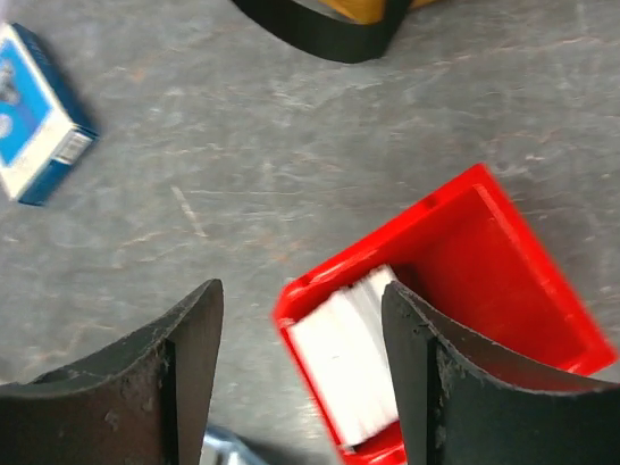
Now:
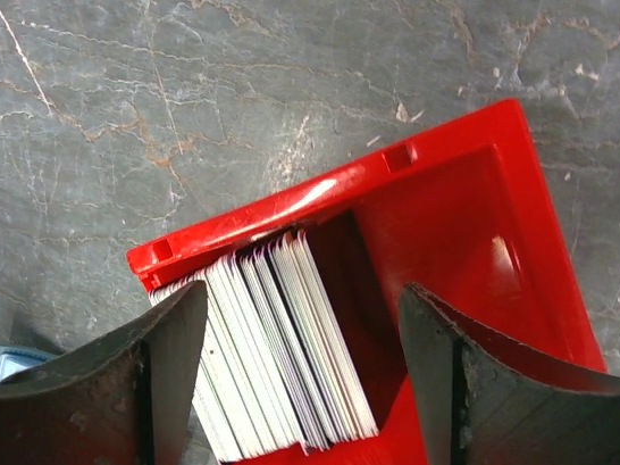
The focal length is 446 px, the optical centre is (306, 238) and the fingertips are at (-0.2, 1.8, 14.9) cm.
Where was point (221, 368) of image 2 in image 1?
[342, 369]
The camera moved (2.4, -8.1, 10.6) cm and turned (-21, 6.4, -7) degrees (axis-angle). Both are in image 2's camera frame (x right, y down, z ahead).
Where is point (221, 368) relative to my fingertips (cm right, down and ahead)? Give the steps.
In image 1: (342, 369)
Lens distortion: small
With the camera's turn undone = (342, 369) rotated by (21, -6.4, 7) degrees = (285, 202)
Disparity in y = 202 - 368 = -166 px
Pixels from centre = 202 - 238 = -36 px
Depth = (focal length · move down - pixels from centre · move ahead) / disparity = (446 · (-8.1) - (-36) · 10.6) / (-166) = (-3612.6 - (-381.6)) / (-166) = -3231 / (-166) = 19.5 cm
Right of the camera = (x - centre x) · depth / focal length = (221 - 306) · 19.5 / 446 = -3.7 cm
Down from the camera = (y - centre y) · depth / focal length = (368 - 238) · 19.5 / 446 = 5.7 cm
From the fingertips = (right, down, depth) - fingertips = (-3.7, 5.7, 19.5) - (-0.2, 1.8, 14.9) = (-3.5, 3.9, 4.6) cm
Between the fingers? no
